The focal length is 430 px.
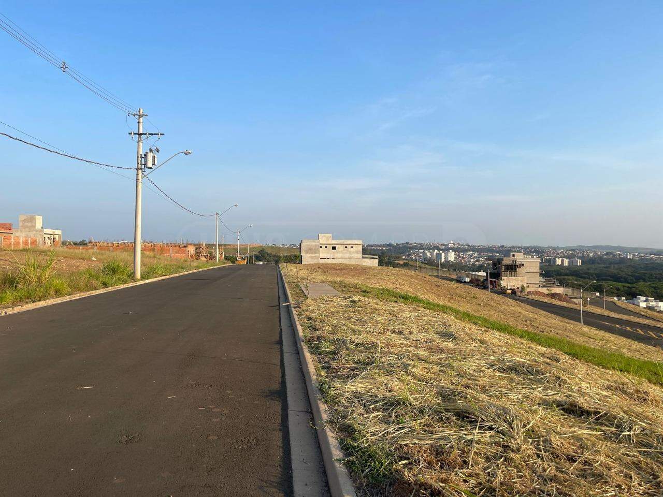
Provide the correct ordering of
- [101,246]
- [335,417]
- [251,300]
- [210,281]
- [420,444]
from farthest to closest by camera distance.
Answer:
[101,246] → [210,281] → [251,300] → [335,417] → [420,444]

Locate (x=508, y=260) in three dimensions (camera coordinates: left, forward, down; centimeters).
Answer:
(-3096, 7519, 213)

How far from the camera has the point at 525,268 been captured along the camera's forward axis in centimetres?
7494

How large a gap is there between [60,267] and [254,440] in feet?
85.0

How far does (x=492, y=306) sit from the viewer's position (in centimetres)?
2752

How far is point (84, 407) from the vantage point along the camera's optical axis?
482 cm

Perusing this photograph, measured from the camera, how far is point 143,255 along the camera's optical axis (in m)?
48.9

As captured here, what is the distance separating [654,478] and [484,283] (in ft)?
240

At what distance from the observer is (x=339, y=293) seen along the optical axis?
1625 centimetres

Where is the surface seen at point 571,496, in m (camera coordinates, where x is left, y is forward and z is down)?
(-1.52, 2.72, 1.57)

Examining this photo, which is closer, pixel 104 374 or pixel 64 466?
pixel 64 466

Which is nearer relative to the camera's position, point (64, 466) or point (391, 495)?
point (391, 495)

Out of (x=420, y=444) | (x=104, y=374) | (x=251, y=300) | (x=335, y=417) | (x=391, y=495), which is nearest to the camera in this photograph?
(x=391, y=495)

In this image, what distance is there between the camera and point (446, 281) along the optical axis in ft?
135

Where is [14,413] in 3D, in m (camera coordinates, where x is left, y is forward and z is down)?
(3.40, 4.61, 1.77)

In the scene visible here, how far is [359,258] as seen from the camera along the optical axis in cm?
5722

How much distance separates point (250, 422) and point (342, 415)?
102 centimetres

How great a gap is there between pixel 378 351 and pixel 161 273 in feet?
81.6

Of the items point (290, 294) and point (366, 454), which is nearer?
point (366, 454)

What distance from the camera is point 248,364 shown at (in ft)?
22.5

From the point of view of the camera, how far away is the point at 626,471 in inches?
119

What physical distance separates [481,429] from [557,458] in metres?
0.62

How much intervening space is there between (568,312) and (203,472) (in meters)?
43.6
